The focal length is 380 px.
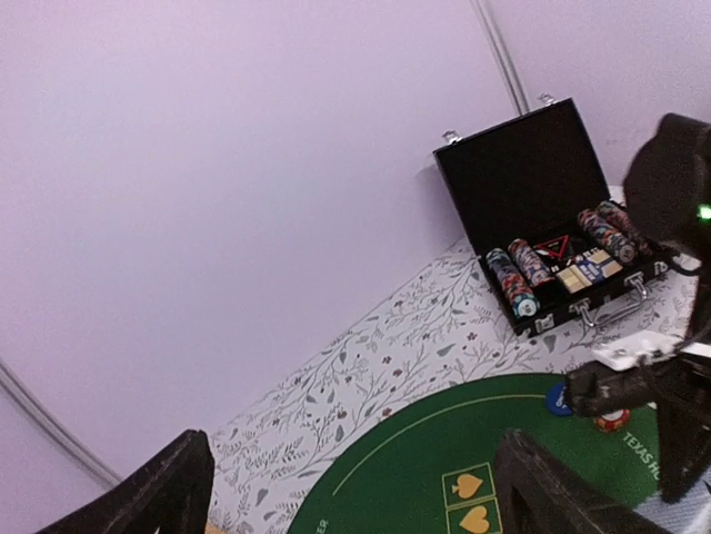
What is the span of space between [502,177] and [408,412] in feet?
1.394

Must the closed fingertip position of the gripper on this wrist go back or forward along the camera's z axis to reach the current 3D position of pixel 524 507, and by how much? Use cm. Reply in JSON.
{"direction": "back", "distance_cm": 1.7}

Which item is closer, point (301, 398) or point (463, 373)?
point (463, 373)

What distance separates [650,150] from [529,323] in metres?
0.359

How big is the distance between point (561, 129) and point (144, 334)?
804 mm

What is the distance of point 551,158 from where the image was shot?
60.4cm

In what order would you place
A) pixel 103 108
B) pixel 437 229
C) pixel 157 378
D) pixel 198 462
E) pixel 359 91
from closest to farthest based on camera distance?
pixel 198 462 → pixel 103 108 → pixel 157 378 → pixel 359 91 → pixel 437 229

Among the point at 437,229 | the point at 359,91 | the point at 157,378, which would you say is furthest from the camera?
the point at 437,229

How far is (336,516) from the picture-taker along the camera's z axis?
0.386 m

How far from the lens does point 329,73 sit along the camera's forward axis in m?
0.608

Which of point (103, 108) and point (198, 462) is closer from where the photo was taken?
point (198, 462)

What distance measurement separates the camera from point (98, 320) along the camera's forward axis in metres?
0.504

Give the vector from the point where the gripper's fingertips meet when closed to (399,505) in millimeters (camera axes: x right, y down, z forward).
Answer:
(53, 224, 274)

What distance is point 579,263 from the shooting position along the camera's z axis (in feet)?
1.701

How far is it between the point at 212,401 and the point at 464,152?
2.061ft

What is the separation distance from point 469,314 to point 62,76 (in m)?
0.750

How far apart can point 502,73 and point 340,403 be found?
80.5 centimetres

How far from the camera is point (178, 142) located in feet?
1.707

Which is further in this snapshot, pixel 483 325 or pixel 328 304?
pixel 328 304

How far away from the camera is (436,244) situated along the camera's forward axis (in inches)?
30.76

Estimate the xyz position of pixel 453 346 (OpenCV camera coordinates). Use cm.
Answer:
(15.3, 12.8, 55.1)

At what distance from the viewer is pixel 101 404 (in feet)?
1.707

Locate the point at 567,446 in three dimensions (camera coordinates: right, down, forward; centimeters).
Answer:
(23.0, 19.7, 32.8)

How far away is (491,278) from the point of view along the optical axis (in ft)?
1.941

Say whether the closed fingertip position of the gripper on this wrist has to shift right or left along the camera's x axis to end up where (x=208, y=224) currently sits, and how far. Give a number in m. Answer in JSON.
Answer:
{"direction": "left", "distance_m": 0.228}

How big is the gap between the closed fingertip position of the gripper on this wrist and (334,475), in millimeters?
417

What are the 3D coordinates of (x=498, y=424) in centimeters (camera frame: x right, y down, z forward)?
(17.3, 19.2, 39.9)
